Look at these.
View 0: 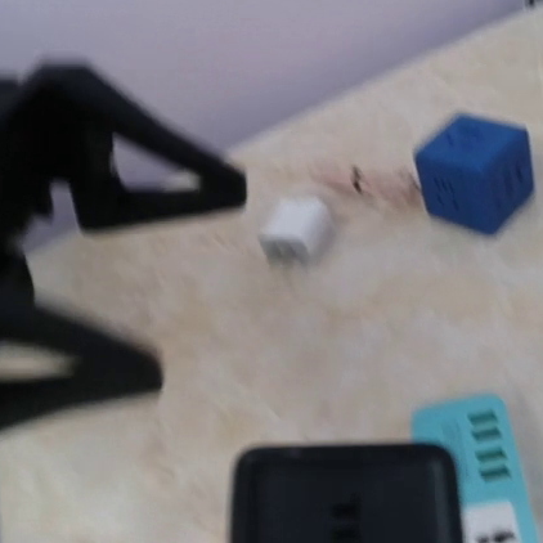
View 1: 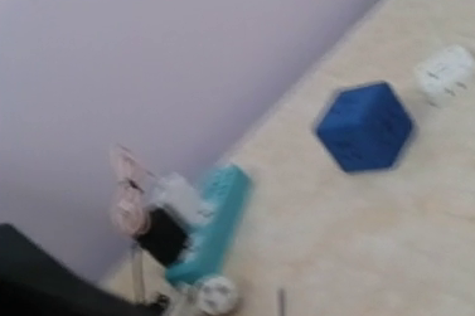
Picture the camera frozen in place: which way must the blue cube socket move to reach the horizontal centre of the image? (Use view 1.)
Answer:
left
